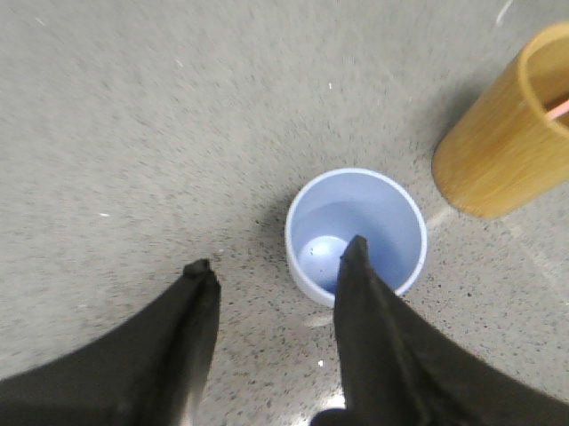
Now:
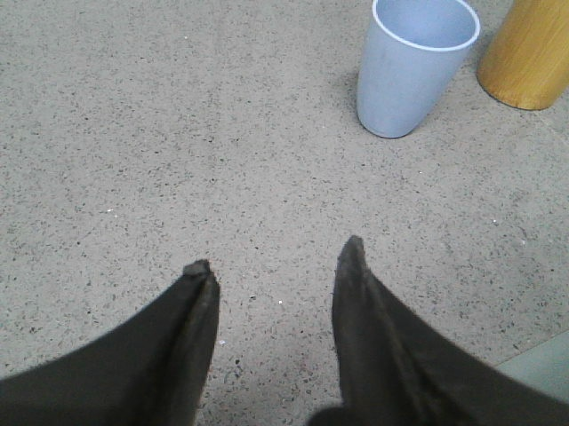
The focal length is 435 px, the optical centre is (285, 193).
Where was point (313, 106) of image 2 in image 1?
[243, 266]
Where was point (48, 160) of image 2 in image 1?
out of view
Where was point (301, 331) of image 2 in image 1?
out of view
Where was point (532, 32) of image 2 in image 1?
[498, 172]
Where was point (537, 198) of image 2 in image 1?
[506, 358]
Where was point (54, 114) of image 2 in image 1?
out of view
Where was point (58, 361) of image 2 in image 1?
on the gripper
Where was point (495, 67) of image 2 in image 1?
[455, 182]
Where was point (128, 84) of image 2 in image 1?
[11, 280]
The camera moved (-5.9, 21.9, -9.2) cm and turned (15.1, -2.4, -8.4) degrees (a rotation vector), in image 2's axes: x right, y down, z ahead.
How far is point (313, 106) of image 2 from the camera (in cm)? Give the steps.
Match in image 1: (243, 266)
Lens distortion: small
With the camera's turn undone = (243, 266) rotated by (-15.1, 2.4, 8.4) degrees = (239, 385)
Shift in y = 385 - 106 = 279 px
Pixels from centre = 385 - 193 = 192 px
Depth = (focal length · move down - pixels from centre · move ahead) / shift = (435 · 21.9 - 192 · (-9.2)) / 279 = (9526.5 - (-1766.4)) / 279 = 11292.9 / 279 = 40.5 cm
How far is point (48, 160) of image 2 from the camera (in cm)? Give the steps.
Match in image 1: out of view, so can't triangulate
Estimated depth ≈ 34.7 cm
